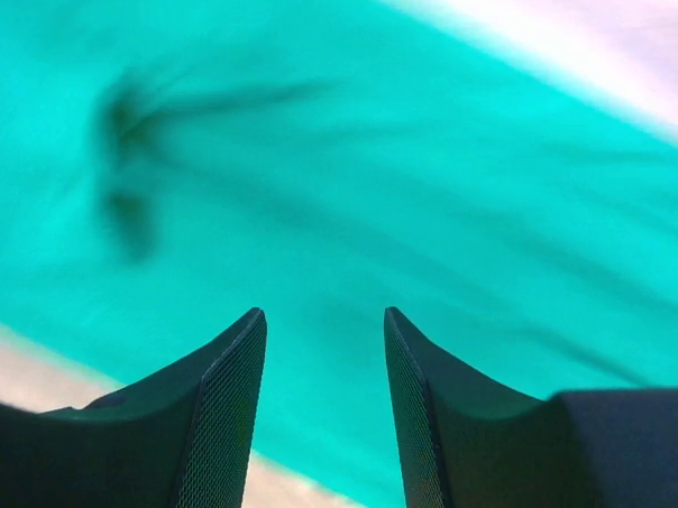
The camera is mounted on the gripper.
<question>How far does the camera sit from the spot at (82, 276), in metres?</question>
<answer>Approximately 0.217 m.</answer>
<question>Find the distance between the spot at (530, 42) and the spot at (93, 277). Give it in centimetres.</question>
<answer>Close to 22.5 cm.</answer>
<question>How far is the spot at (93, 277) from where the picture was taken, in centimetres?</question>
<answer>It's roughly 21.6 cm from the lens.</answer>
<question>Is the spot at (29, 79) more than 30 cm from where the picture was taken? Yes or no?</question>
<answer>No</answer>
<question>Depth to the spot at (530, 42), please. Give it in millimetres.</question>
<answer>Roughly 182 mm from the viewpoint.</answer>
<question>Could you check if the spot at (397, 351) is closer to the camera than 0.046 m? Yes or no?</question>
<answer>No</answer>
